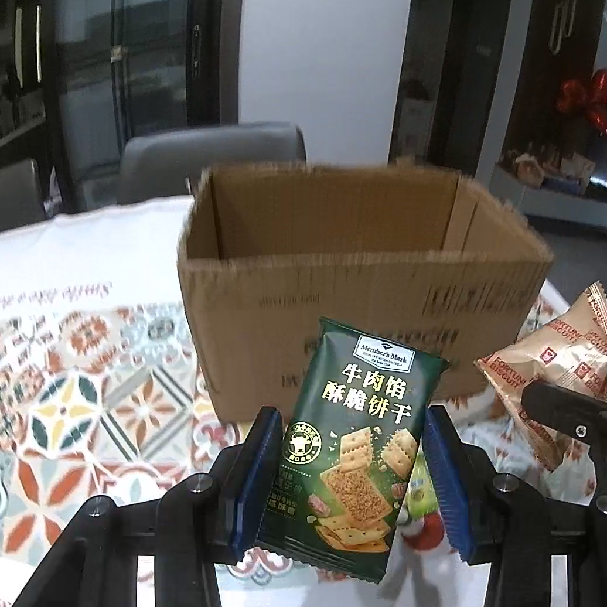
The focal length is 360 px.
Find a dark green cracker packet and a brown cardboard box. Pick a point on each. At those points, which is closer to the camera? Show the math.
Dark green cracker packet: pixel (357, 421), depth ≈ 11.4 cm
Brown cardboard box: pixel (266, 220), depth ≈ 30.2 cm
Comparison: 11.4 < 30.2
Closer to the camera: dark green cracker packet
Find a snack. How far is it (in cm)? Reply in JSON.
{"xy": [578, 352], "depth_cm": 14.6}
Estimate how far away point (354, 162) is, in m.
1.34
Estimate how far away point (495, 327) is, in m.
0.24
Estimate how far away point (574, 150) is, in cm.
206.0
